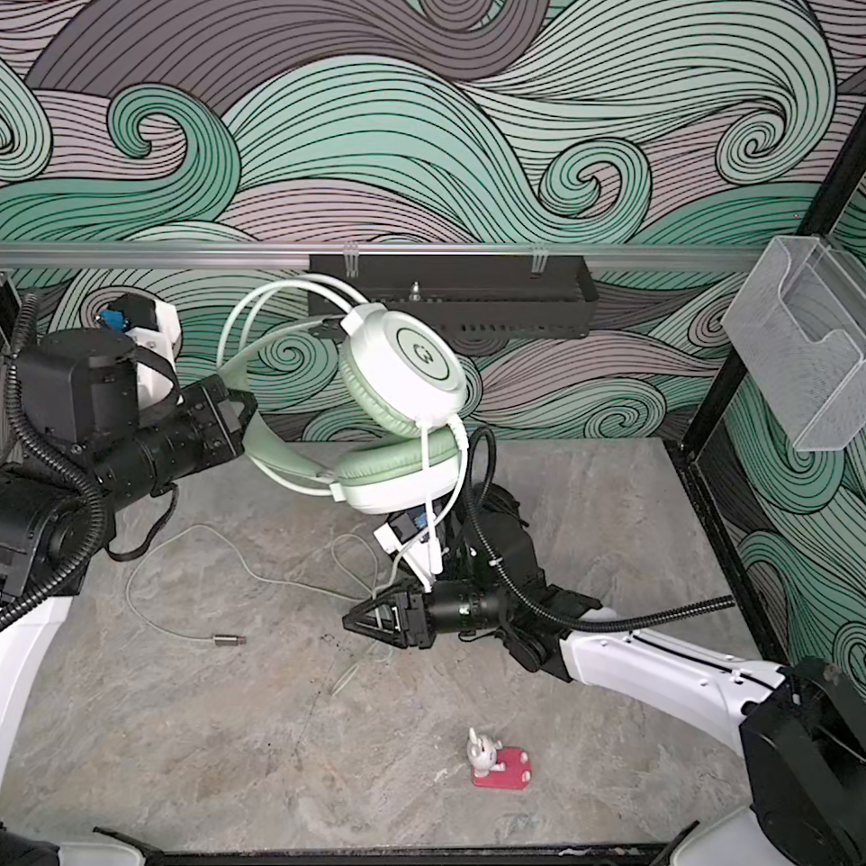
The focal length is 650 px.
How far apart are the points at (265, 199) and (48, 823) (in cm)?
88.3
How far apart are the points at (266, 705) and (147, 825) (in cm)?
20.5
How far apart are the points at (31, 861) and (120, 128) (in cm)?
85.3
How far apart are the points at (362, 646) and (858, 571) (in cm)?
69.1
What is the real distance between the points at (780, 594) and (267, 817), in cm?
85.6
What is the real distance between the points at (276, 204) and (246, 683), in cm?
69.2
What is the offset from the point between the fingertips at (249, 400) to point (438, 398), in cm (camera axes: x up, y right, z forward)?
-1.9, 15.8, -13.5
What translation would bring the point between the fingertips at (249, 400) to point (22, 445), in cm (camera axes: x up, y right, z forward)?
-5.7, -11.5, -18.9
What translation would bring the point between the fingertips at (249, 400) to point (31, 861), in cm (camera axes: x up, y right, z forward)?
-33.0, -11.6, -17.6
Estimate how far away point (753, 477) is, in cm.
112.3
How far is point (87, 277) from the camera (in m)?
1.03
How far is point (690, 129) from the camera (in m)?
0.87
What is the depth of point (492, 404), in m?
1.23
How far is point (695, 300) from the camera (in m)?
1.07
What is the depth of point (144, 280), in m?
1.03
